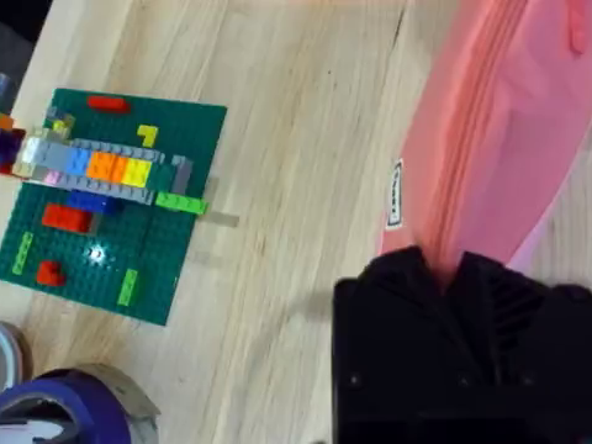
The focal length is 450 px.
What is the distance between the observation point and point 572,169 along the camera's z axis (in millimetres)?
250

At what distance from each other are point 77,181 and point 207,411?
16.4 centimetres

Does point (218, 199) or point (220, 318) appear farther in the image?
point (218, 199)

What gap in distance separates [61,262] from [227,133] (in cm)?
15.6

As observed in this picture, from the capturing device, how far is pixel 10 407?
0.271 m

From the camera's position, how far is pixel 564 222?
0.805ft

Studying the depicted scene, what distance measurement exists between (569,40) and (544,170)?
0.061 meters

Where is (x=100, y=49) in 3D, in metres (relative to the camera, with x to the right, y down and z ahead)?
(-0.162, -0.143, 0.387)

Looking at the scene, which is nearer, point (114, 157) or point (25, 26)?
point (114, 157)

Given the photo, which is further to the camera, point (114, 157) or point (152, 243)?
point (152, 243)

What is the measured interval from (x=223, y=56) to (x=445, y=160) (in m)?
0.222

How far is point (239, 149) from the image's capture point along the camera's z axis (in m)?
0.323

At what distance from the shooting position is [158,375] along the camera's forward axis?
0.303 metres

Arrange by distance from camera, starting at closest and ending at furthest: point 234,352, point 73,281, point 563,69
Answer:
point 563,69
point 234,352
point 73,281

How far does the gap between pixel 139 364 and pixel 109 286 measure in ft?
0.196

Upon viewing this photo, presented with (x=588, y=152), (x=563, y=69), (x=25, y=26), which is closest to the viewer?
(x=563, y=69)

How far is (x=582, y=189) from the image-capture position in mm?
246

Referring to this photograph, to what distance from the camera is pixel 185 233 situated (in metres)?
0.318

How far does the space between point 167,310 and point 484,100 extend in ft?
0.772

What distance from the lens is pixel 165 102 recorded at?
35.0 cm

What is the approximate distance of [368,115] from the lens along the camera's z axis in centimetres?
29.8

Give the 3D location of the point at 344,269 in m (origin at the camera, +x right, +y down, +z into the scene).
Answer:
(0.031, 0.030, 0.279)

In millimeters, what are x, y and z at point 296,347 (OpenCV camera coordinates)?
(1, 78, 278)
